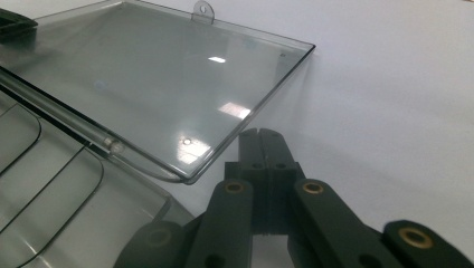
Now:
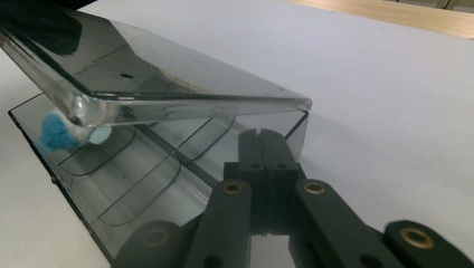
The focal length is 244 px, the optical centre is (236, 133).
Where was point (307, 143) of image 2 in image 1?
hidden
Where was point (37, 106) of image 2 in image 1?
out of view
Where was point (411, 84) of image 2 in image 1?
[370, 77]
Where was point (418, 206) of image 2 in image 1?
out of view
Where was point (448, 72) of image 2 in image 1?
[418, 52]
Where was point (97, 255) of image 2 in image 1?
out of view
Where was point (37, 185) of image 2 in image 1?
out of view
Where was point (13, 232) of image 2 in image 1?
out of view
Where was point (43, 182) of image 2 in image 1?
out of view
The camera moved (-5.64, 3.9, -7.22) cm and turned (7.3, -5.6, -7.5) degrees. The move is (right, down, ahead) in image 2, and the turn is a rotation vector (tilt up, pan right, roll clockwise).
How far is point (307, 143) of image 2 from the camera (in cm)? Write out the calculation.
Match in image 1: hidden, so can't triangulate
Depth ~ 18.2 cm
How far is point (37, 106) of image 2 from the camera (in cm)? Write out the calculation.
Match in image 1: out of view, so can't triangulate
Depth ~ 18.8 cm
